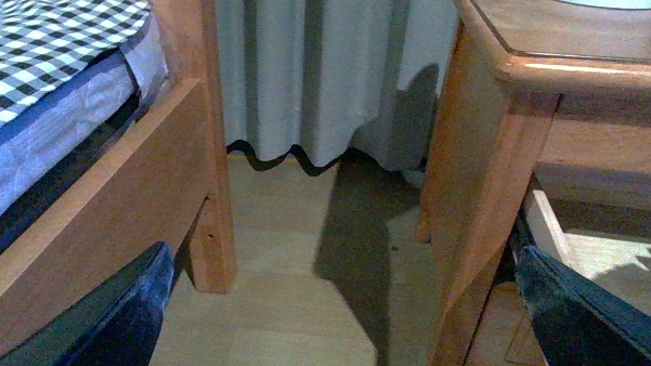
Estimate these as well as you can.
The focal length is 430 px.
<question>State the lateral offset of the checked mattress located at (x=23, y=44) with respect to the gripper tips. Answer in cm. Roughly is fine.</question>
<answer>22 cm to the left.</answer>
<question>Check whether the nightstand located at (x=499, y=174) lies right of the TCP. True or false?</question>
<answer>True.</answer>
<question>What's the distance between the gripper's fingertips and the wooden bed frame post located at (x=189, y=23) in cm? Roughly is fine.</question>
<answer>44 cm.</answer>
<question>What advance is still needed to bring the fingertips level with the checked mattress located at (x=23, y=44) in cm? Roughly is fine.</question>
<answer>26 cm.</answer>
